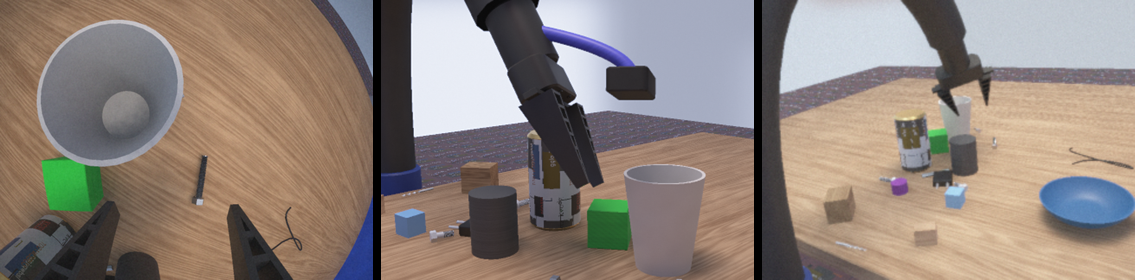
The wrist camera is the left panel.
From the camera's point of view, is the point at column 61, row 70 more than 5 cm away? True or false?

true

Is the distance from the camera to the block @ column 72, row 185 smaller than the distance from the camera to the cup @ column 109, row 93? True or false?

true

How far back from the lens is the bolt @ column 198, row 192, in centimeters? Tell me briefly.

The depth of the bolt @ column 198, row 192 is 17.6 cm.

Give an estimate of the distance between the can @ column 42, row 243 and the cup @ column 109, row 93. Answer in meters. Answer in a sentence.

The estimated distance from the cup @ column 109, row 93 to the can @ column 42, row 243 is 0.164 m.

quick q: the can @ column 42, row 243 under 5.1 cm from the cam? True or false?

false

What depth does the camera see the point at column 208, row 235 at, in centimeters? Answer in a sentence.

Measured from the camera, the point at column 208, row 235 is 18.8 cm away.

